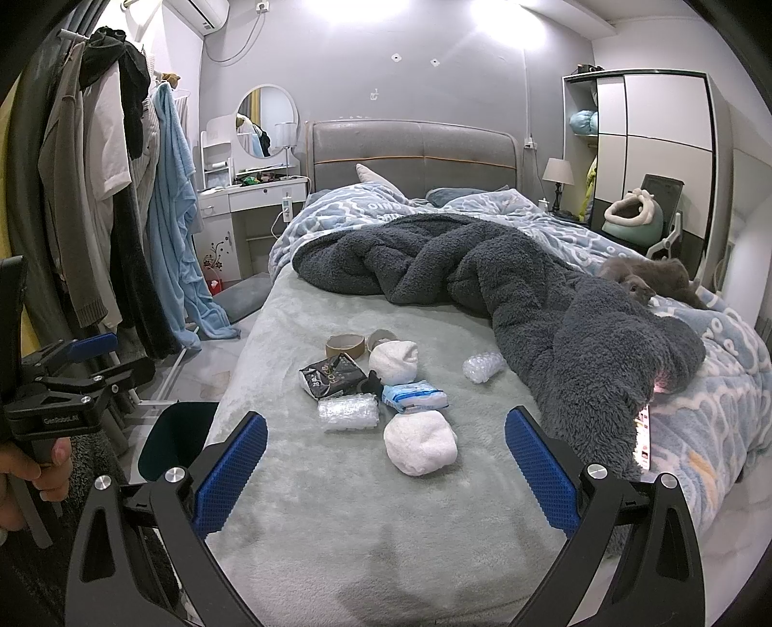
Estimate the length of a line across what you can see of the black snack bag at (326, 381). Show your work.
Physical size ~ 7.6 cm
Edge pixels: (304, 390), (361, 369)
Size in the image = sqrt((361 - 304)**2 + (390 - 369)**2) = 61 px
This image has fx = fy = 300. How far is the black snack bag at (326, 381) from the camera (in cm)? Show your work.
Distance = focal length * physical size / size in the image = 300 * 7.6 / 61 = 37.4 cm
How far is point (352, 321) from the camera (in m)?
0.512
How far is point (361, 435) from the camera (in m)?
0.291
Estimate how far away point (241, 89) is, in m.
1.378
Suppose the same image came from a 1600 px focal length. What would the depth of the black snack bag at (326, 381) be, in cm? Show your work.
Distance = focal length * physical size / size in the image = 1600 * 7.6 / 61 = 199.3 cm
